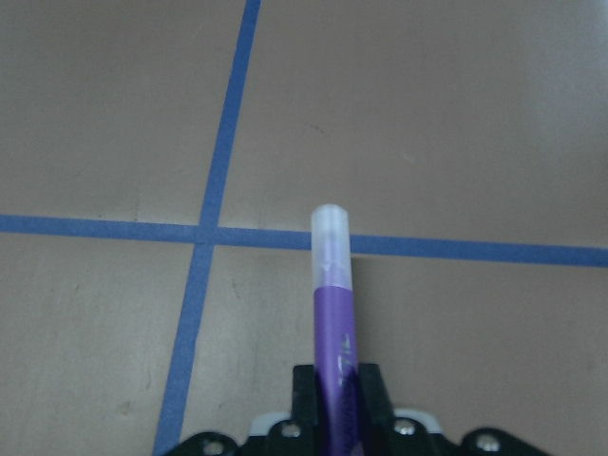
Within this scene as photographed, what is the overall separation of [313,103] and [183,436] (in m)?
0.184

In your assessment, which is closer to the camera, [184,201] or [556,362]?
[556,362]

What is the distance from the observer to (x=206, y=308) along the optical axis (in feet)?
0.667

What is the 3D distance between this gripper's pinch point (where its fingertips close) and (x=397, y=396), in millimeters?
36

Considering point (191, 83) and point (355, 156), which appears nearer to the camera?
point (355, 156)

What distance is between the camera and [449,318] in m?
0.196

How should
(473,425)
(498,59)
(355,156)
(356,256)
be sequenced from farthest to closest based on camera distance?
(498,59)
(355,156)
(356,256)
(473,425)

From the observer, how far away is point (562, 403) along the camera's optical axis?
0.586 feet

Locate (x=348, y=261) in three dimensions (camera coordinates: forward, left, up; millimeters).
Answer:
(177, -16, -14)

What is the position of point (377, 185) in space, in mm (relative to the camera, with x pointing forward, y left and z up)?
(229, -36, 22)

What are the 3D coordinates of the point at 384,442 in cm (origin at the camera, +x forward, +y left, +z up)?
(11.0, -1.9, -5.4)

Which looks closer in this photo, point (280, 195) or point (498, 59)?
point (280, 195)

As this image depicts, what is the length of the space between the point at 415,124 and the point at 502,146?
4.7cm

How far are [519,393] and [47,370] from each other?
20.3 centimetres

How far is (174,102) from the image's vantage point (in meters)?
0.261

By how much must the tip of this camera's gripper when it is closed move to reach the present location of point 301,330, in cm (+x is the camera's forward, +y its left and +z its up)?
(3.6, 1.5, 1.3)

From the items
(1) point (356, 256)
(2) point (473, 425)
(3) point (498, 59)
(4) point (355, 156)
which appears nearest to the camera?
(2) point (473, 425)

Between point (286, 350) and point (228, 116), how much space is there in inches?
5.42

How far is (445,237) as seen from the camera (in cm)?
21.3

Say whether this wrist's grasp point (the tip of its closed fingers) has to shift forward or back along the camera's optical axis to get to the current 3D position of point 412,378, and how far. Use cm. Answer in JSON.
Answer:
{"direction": "forward", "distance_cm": 2.5}

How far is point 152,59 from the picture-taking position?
27.7cm

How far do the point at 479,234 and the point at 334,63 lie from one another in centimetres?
13.5

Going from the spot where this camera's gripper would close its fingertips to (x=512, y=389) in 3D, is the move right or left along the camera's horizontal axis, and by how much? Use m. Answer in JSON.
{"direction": "right", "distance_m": 0.073}

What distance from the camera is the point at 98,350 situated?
19.7cm

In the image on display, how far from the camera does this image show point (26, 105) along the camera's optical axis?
265mm

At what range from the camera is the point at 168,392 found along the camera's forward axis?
188mm

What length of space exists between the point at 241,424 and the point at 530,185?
0.589ft
